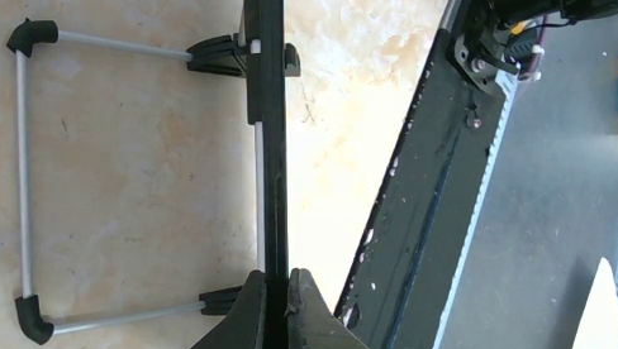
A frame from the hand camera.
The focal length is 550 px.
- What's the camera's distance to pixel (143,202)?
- 12.0 inches
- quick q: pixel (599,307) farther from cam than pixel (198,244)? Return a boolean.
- True
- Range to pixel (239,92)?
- 13.9 inches
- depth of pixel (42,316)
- 10.4 inches
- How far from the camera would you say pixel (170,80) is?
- 12.6 inches
